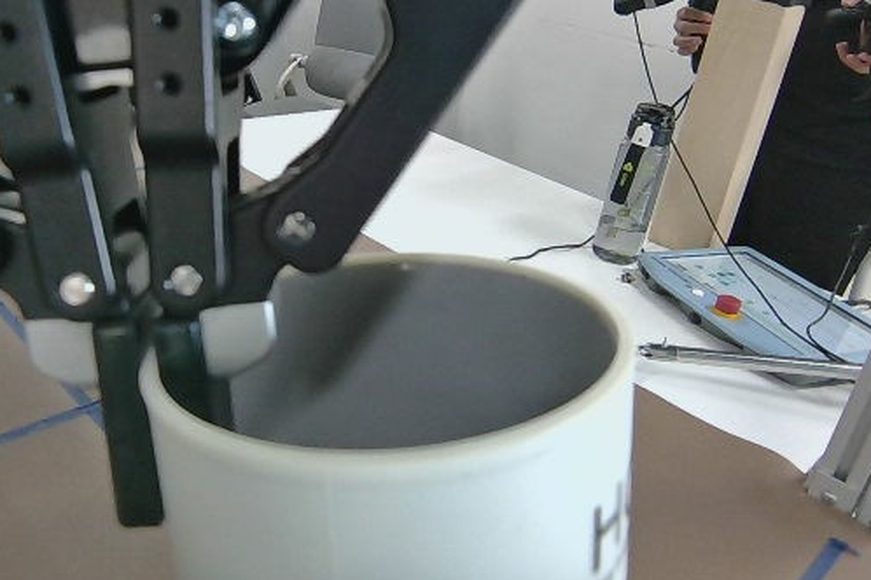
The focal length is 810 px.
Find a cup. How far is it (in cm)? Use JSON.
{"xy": [422, 458], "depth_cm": 11.5}
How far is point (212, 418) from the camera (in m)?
0.141
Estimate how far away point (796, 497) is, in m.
0.585
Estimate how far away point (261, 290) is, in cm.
13.6
